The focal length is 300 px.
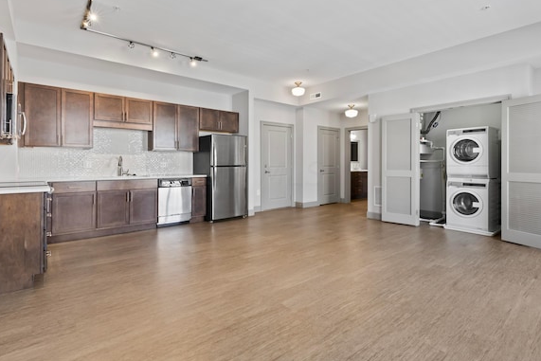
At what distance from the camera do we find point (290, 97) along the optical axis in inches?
291

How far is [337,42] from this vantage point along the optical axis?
15.3 feet

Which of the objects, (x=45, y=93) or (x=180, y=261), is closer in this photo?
(x=180, y=261)

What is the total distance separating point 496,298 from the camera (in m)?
2.58

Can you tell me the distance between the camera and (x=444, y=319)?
7.29 feet

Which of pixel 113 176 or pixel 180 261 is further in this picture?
pixel 113 176

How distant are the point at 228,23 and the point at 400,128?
362 centimetres

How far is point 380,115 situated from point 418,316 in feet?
15.4

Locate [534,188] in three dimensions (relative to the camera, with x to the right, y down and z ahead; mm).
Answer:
(3518, 98, 4130)

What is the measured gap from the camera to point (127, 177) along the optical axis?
487cm

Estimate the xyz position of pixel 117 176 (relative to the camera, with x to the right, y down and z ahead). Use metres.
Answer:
(-2.53, -0.06, 4.93)

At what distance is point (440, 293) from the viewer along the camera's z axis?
2.68 m

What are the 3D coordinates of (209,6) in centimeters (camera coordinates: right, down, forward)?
(-72, -206, 351)

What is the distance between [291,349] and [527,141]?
438cm

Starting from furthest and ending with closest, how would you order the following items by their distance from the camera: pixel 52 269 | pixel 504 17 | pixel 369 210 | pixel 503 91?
pixel 369 210 → pixel 503 91 → pixel 504 17 → pixel 52 269

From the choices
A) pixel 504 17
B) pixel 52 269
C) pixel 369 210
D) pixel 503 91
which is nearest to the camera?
pixel 52 269

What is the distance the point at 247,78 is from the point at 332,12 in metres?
2.92

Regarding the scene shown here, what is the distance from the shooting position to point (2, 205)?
253 centimetres

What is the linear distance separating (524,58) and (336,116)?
15.8 ft

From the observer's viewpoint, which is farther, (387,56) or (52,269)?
(387,56)

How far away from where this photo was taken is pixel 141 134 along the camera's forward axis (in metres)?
5.53

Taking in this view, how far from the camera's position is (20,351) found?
179 cm

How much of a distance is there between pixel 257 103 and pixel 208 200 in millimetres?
2674
